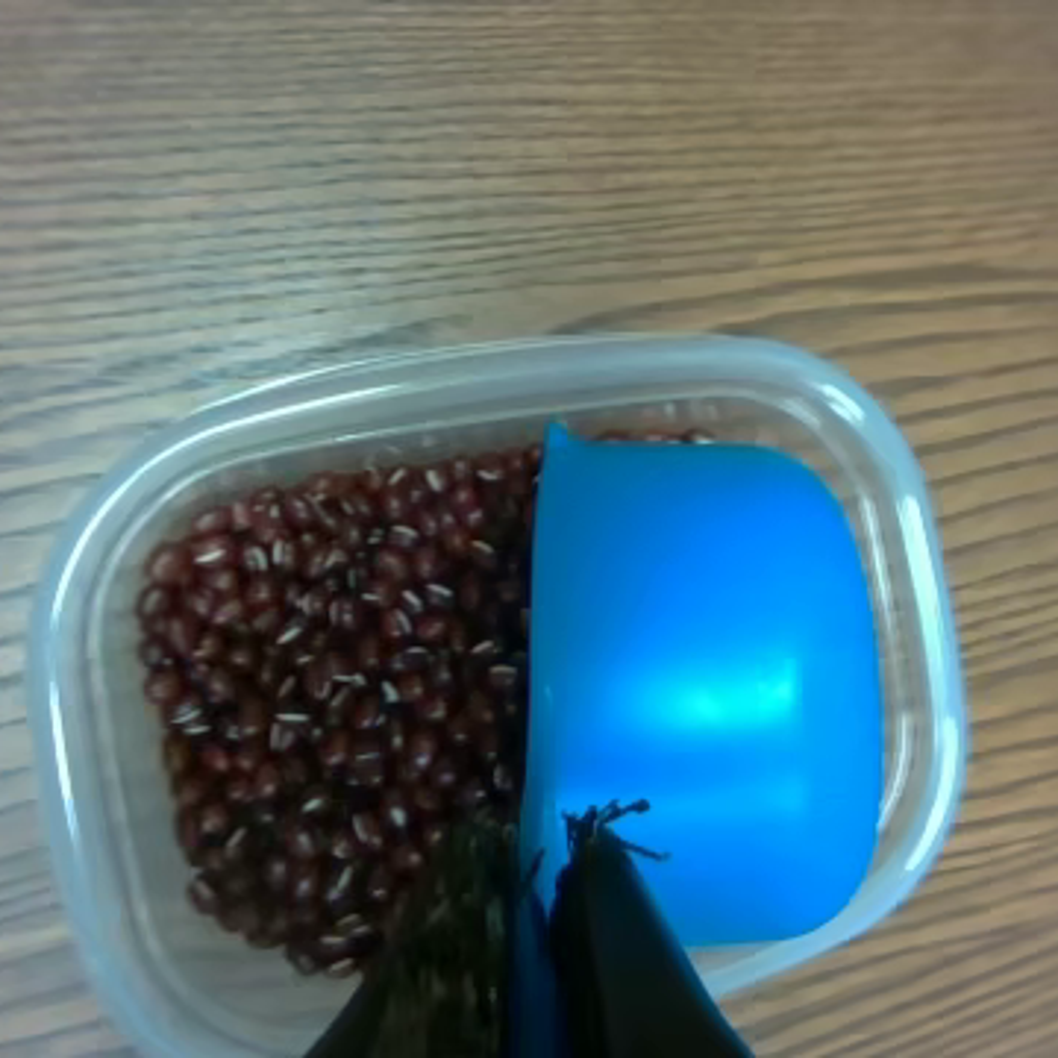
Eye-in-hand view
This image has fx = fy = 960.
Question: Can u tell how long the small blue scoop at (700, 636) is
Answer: About 0.068 m

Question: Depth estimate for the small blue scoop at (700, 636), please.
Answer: About 0.117 m

